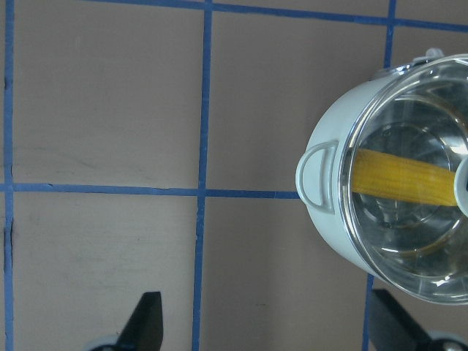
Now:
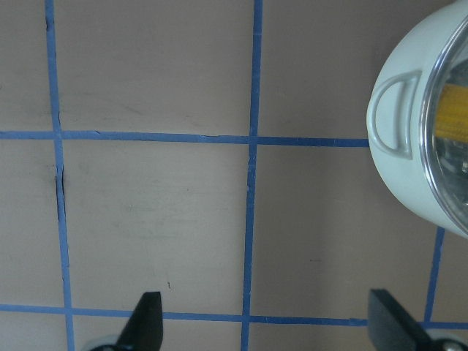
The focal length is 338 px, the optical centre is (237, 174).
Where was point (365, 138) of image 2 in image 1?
hidden
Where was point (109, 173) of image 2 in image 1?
[60, 224]
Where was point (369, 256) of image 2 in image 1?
[309, 299]
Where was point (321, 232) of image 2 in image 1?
[265, 277]
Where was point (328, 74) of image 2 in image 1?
[268, 135]
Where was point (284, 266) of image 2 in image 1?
[231, 312]
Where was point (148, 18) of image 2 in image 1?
[105, 82]
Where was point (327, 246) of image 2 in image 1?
[271, 291]
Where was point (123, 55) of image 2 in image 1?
[80, 113]
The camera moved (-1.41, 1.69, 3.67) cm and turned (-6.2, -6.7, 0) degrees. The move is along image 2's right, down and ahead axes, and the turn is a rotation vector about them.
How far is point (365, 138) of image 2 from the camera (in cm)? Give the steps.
Match in image 1: hidden, so can't triangulate
Depth ≈ 40.5 cm
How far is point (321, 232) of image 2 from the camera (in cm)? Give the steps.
Match in image 1: (265, 277)
Lens distortion: small
Without the rotation = (265, 277) rotated by (6.2, 6.7, 0) degrees = (304, 239)
Shift in x = 304 − 321 = -17 px
Pixels from centre = 304 − 237 = 67 px
Depth = (focal length × move right − pixels from centre × move ahead) ÷ shift = (338 × (-1.41) − 67 × 3.67) ÷ (-17) = (-476.58 − 245.89) ÷ (-17) = -722.47 ÷ (-17) = 42.5 cm
